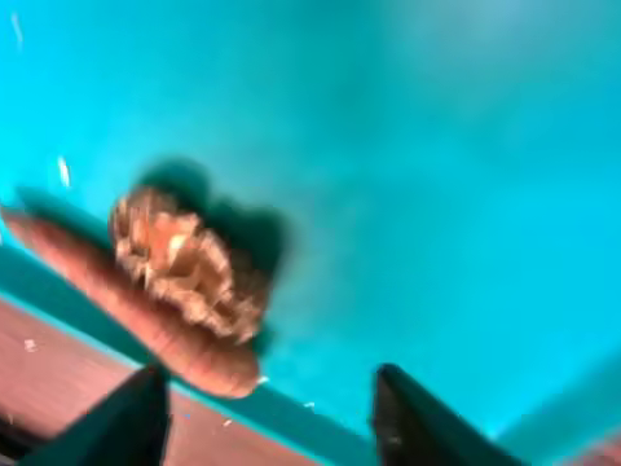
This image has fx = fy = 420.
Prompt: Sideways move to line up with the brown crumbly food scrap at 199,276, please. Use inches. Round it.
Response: Close to 1 inch to the left.

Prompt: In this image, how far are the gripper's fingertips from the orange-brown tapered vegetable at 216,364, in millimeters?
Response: 74 millimeters from the fingertips.

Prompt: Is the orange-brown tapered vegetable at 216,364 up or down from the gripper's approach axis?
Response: Go down.

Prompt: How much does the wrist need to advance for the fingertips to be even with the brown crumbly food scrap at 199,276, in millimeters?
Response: About 55 millimeters along the axis.

